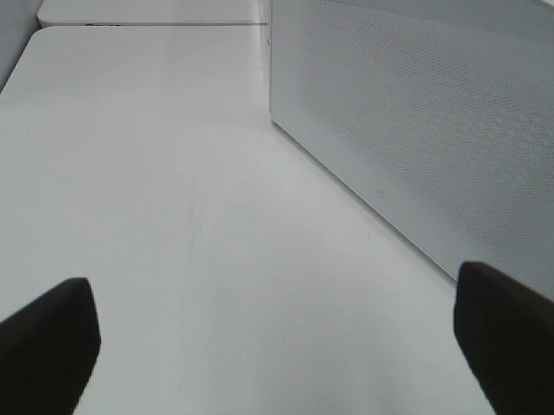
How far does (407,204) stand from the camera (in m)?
0.41

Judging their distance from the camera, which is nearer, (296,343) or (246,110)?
(296,343)

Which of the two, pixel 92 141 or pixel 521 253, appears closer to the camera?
pixel 521 253

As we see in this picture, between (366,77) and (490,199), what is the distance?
0.14m

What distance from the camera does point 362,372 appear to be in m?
0.36

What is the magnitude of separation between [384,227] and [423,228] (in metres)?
0.04

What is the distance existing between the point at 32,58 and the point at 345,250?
49.1 centimetres

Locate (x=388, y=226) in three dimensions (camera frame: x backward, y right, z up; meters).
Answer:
(-0.446, 0.108, -0.019)

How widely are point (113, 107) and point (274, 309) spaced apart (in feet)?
1.07

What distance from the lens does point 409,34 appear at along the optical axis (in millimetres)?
317

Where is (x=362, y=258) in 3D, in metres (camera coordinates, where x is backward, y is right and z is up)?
(-0.423, 0.079, -0.047)

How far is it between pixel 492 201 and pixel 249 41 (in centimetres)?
44.1

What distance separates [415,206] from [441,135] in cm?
8.2

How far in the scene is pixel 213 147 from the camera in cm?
51.2

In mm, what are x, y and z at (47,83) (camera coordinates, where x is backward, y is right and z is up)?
(-581, -289, 158)

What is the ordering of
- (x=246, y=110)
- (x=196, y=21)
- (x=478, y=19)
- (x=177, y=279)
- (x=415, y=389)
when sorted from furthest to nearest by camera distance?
(x=196, y=21) → (x=246, y=110) → (x=177, y=279) → (x=415, y=389) → (x=478, y=19)

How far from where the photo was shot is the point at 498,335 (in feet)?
0.34

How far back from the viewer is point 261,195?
469 mm

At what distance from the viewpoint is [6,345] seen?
8.7 centimetres

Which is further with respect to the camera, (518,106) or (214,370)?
(214,370)

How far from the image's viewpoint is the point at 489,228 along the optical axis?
1.115 feet

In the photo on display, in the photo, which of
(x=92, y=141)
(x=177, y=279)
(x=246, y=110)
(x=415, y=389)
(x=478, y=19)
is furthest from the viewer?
(x=246, y=110)

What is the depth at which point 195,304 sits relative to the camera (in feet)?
1.29
